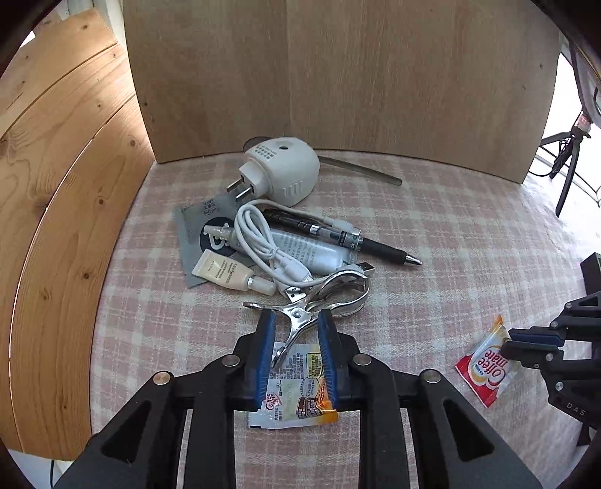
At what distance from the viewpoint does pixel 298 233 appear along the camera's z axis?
178 mm

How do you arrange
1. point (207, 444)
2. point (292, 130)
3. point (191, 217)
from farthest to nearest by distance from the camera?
point (292, 130) > point (191, 217) > point (207, 444)

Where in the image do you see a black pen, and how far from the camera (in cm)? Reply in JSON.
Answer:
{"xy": [361, 245], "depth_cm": 17.0}

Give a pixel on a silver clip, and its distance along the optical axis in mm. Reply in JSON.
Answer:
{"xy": [331, 297], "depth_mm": 153}

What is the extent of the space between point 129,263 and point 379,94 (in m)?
0.289

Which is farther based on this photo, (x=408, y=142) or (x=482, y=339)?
(x=408, y=142)

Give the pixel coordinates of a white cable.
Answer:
(263,241)

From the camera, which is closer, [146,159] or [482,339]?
[482,339]

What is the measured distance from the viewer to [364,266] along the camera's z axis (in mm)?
163

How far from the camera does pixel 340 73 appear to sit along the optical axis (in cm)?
16.4

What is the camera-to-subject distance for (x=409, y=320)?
0.489ft

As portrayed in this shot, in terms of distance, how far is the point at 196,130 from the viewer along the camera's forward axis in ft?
0.680

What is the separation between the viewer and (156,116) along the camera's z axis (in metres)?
0.186

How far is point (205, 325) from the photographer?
150mm

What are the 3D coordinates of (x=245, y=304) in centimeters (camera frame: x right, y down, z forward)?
(-3.5, 3.4, 15.3)

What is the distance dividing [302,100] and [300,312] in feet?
0.628

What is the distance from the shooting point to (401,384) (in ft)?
0.219

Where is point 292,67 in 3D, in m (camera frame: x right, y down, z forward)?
(-0.004, -0.172, 0.161)

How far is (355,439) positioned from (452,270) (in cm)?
15.3

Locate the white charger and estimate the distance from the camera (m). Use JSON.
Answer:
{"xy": [282, 171], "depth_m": 0.160}

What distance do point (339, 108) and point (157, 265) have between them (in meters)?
0.225
